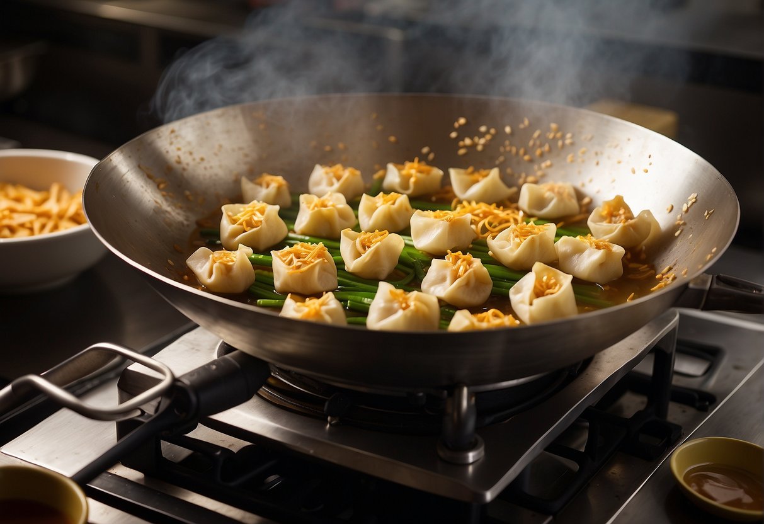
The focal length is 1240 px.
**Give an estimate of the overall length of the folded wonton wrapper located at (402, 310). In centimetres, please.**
4.3 cm

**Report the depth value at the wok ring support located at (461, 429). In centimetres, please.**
66.2 cm

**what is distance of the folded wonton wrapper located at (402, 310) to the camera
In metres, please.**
0.750 m

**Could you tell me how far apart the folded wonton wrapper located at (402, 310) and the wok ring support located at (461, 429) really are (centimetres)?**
11.1 cm

